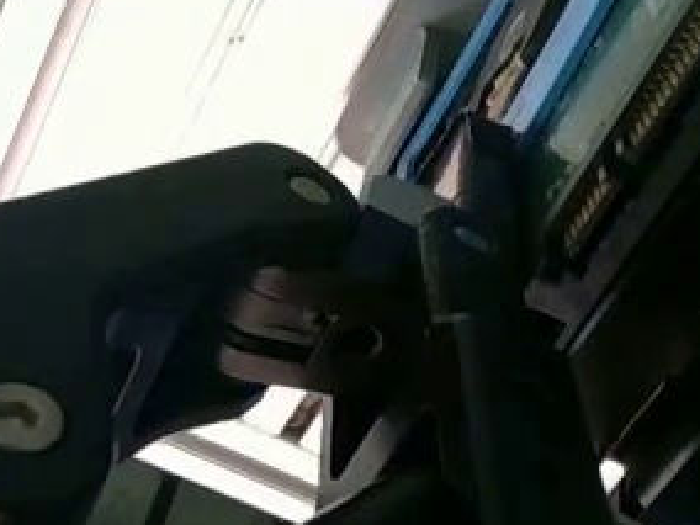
[request] Check: the disk seen at (664, 38) nearer than 30 cm to camera? Return JSON.
[reply] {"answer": true}
[request] Tell me the distance from the viewpoint to the spot at (590, 52). Measure in centimeters. Return JSON.
[reply] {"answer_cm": 14.5}
[request] Depth order question: does the spot at (597, 213) come after the spot at (112, 62) going away from the camera? Return JSON.
[reply] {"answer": false}
[request] Calculate the distance from the spot at (617, 33) to the disk seen at (664, 38). Measure in centimeters. Return JSON.
[reply] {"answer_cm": 2.3}
[request] So how much further back is the spot at (617, 33) than the spot at (183, 383), then in centimeters? Return JSON.
[reply] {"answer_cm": 3.1}
[request] What's the camera's distance to the spot at (442, 255) in centimeters? Return JSON.
[reply] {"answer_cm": 10.9}
[request] How far from the spot at (597, 213) is the spot at (590, 52) in centimeters? Return JSON.
[reply] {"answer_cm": 4.2}
